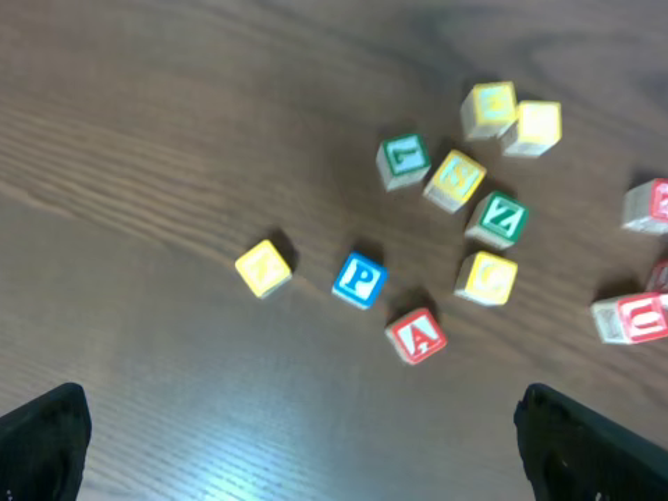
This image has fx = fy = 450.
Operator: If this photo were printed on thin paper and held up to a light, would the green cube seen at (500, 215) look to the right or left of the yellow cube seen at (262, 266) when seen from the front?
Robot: right
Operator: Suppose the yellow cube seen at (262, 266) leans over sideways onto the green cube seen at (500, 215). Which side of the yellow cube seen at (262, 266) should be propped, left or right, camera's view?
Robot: right
